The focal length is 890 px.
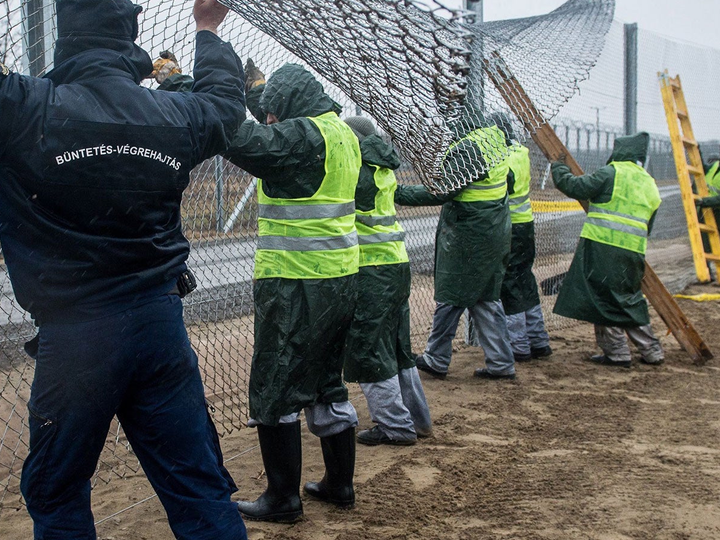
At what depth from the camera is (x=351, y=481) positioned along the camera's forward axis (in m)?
3.81

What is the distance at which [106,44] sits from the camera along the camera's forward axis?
7.99 ft

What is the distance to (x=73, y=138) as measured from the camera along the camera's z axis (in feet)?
7.42

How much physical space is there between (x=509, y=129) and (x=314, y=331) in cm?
298

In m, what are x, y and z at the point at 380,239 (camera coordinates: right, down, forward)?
(0.10, -0.15, 4.46)

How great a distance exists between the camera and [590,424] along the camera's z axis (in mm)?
5147

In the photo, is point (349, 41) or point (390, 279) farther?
point (390, 279)

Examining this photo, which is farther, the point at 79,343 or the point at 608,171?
the point at 608,171

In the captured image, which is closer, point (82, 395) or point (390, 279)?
point (82, 395)

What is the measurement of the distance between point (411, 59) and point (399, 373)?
2.16 metres

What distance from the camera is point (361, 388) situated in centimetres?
515

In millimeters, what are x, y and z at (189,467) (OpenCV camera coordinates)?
(-468, 543, 2447)

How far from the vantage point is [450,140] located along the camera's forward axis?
419 centimetres

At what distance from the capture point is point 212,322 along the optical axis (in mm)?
7206

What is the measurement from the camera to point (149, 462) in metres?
2.45

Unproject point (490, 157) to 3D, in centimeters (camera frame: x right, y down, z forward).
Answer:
(80, -68, 545)

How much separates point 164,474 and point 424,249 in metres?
10.4

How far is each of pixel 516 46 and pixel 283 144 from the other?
7.89 feet

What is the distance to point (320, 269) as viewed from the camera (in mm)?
3515

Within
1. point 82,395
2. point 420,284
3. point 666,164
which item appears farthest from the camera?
point 666,164

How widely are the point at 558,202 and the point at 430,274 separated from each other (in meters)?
2.88

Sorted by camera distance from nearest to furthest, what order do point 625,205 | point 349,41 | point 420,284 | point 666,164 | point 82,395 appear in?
1. point 82,395
2. point 349,41
3. point 625,205
4. point 420,284
5. point 666,164

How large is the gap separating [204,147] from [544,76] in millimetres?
3258
